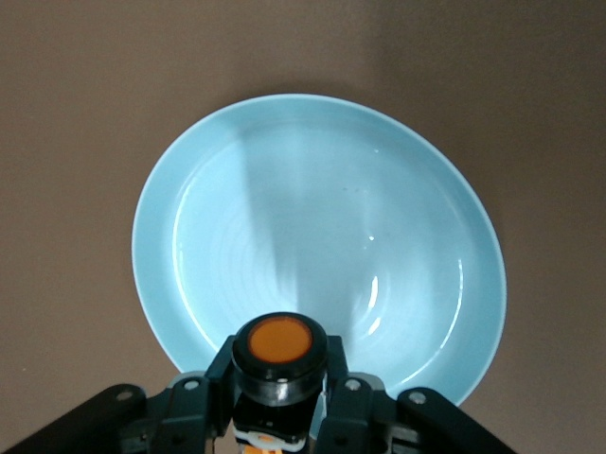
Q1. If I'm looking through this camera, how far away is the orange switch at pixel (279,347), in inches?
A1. 5.1 inches

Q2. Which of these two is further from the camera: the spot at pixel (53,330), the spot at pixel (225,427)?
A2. the spot at pixel (53,330)

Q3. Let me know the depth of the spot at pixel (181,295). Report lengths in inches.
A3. 8.5 inches

